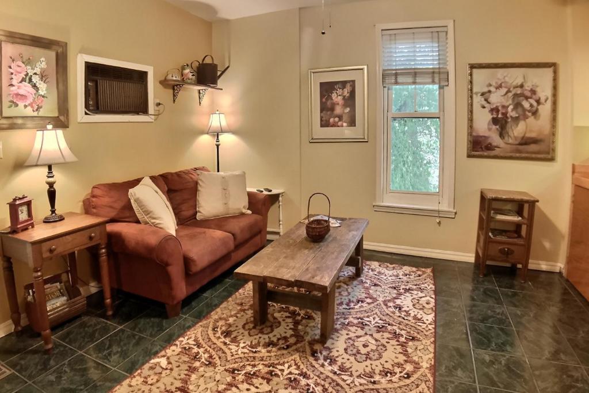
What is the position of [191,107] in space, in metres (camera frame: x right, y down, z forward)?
(-1.14, -0.98, 4.12)

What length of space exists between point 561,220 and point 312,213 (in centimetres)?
239

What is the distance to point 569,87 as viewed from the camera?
10.6 ft

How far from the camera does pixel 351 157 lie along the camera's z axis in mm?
4016

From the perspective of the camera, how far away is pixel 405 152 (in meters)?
3.87

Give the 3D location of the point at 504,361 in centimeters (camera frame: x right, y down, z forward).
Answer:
(121, 96, 216)

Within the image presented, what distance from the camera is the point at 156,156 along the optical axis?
368cm

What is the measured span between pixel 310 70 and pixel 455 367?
123 inches

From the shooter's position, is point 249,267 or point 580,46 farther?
point 580,46

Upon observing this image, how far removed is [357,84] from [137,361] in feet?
10.3

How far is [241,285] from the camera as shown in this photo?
127 inches

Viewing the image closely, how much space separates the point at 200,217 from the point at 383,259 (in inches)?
73.9

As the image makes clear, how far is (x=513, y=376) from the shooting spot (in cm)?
204

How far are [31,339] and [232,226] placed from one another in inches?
63.4

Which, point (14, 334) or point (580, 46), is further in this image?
point (580, 46)

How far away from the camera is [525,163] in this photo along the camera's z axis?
3.43 m

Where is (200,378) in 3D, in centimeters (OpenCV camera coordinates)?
(-51, 99, 201)

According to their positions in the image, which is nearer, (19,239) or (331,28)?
(19,239)

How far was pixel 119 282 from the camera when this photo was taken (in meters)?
2.86

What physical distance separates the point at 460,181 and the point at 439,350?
1903mm

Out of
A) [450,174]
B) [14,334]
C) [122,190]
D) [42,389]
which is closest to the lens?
[42,389]

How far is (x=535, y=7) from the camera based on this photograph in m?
3.25

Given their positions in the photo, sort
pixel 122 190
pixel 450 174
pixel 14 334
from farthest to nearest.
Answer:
pixel 450 174, pixel 122 190, pixel 14 334
